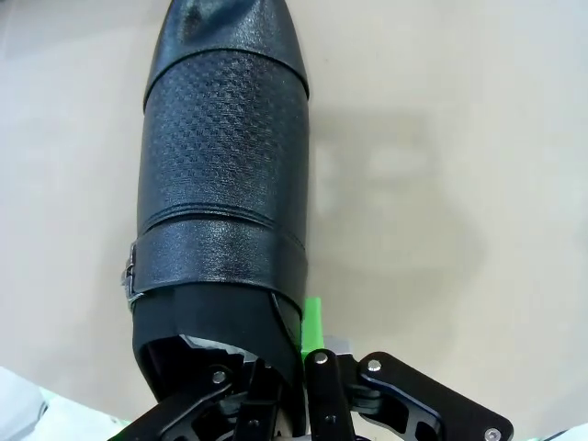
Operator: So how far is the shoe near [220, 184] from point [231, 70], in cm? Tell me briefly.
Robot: roughly 4.7 cm
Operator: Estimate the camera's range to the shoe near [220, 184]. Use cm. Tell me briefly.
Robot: 11.1 cm.
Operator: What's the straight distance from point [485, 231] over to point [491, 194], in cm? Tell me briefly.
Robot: Around 2.3 cm.
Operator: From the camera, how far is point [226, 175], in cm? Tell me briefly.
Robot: Approximately 11.2 cm.
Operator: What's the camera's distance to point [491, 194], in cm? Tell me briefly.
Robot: Around 17.6 cm.
